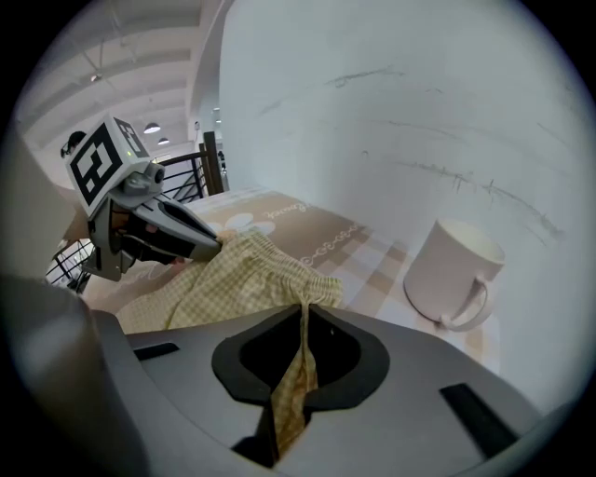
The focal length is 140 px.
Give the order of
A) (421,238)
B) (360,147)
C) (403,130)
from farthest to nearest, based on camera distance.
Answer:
(360,147) → (421,238) → (403,130)

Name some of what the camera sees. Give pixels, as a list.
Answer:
- waistband [277,261]

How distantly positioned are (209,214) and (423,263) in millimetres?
443

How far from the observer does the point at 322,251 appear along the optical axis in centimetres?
21.2

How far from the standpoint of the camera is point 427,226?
0.18m

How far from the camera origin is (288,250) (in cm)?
21.5

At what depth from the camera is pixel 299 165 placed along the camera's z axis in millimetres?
356

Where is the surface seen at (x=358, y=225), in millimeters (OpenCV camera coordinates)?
(114, -22, 273)

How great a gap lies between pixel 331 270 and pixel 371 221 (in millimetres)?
147

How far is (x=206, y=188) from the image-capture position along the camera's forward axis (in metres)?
2.07

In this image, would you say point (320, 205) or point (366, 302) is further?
point (320, 205)

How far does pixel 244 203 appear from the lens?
39.1 centimetres

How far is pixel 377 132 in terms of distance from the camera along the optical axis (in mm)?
187

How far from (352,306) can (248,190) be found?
20.85 inches

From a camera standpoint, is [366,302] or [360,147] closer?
[366,302]

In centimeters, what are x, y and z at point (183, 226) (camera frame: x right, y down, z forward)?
(-12.4, -1.0, 12.1)

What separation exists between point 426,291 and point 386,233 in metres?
0.15

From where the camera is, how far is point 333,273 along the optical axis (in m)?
0.17
